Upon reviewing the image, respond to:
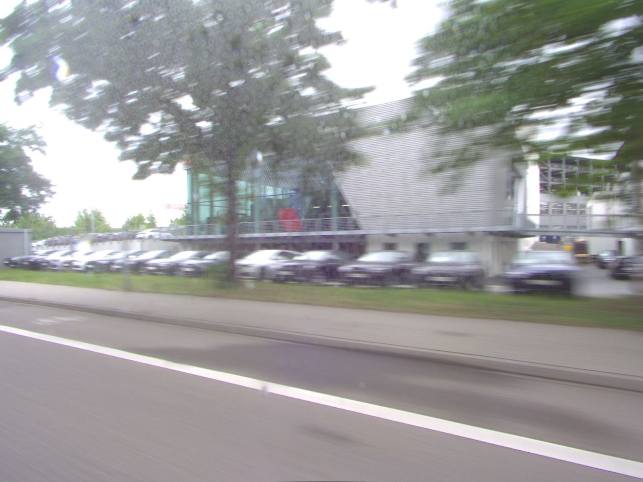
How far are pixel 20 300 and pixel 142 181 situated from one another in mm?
5672

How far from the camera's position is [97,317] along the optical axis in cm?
887

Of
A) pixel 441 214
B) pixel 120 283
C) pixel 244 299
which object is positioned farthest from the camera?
pixel 441 214

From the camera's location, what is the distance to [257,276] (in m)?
15.6

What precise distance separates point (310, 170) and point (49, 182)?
2058cm

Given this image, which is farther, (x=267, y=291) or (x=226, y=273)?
(x=226, y=273)

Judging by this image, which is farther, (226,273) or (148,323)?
(226,273)

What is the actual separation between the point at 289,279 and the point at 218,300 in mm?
4415

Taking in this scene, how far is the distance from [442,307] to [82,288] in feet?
39.8

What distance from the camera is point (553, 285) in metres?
10.0

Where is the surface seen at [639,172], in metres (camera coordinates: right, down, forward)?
(8.21, -1.71, 10.18)

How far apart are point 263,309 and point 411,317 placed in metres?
3.28

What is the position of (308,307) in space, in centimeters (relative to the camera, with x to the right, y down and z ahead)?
(-30, 145, 892)

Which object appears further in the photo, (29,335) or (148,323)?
(148,323)

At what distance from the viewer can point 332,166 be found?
10519 mm

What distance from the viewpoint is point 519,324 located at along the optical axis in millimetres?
6800

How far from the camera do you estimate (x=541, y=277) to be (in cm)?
1013

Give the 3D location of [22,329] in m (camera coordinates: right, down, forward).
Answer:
(-5.76, 1.64, 7.59)

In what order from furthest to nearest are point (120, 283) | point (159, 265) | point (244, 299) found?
point (159, 265) → point (120, 283) → point (244, 299)

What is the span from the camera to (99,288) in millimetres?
13405

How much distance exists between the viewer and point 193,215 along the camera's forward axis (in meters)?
59.8

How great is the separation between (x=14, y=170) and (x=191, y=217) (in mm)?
39588

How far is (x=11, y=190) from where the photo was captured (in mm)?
20996
